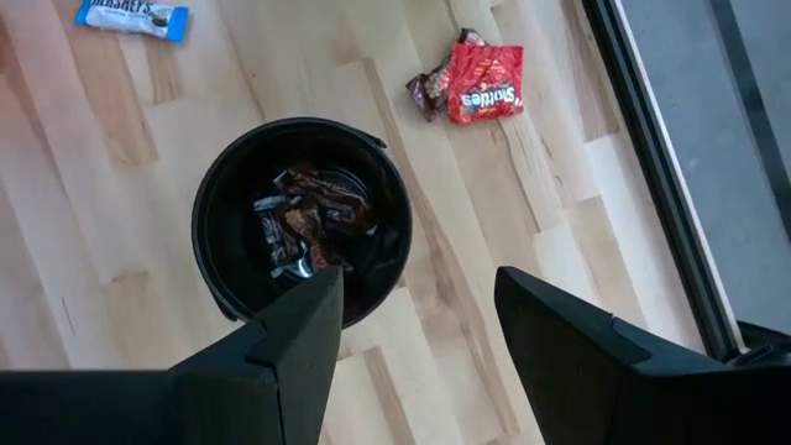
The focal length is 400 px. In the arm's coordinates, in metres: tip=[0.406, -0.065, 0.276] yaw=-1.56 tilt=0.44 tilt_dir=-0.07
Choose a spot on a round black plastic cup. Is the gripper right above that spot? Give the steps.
Round black plastic cup: at (289, 141)
Spot straight below the gripper: (400, 266)
Offset right in the image ~ -0.082 m
Offset up in the image ~ 0.092 m
Image right, in the arm's axes = (cos(yaw), sin(yaw)) = (cos(-1.56), sin(-1.56)) = (0.011, -1.000)
Image up, in the arm's axes = (-sin(yaw), cos(yaw)) = (1.000, 0.011)
Move = offset right * image right + offset up * image up = -0.082 * (0.011, -1.000) + 0.092 * (1.000, 0.011) = (0.091, 0.083) m
Goal = tip + move = (0.406, -0.065) + (0.091, 0.083) = (0.497, 0.018) m
Distance to move = sqrt(0.091**2 + 0.083**2) = 0.123 m
Lined up (within 0.02 m)? 0.123 >= 0.02, so no
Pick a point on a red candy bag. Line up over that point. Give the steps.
Red candy bag: at (485, 92)
Spot straight below the gripper: (400, 266)
Offset right in the image ~ 0.087 m
Offset up in the image ~ 0.164 m
Image right, in the arm's axes = (cos(yaw), sin(yaw)) = (cos(-1.56), sin(-1.56)) = (0.011, -1.000)
Image up, in the arm's axes = (-sin(yaw), cos(yaw)) = (1.000, 0.011)
Move = offset right * image right + offset up * image up = 0.087 * (0.011, -1.000) + 0.164 * (1.000, 0.011) = (0.165, -0.085) m
Goal = tip + move = (0.406, -0.065) + (0.165, -0.085) = (0.571, -0.150) m
Distance to move = sqrt(0.165**2 + (-0.085)**2) = 0.186 m
Lined up to begin with (within 0.02 m)? 0.186 >= 0.02, so no
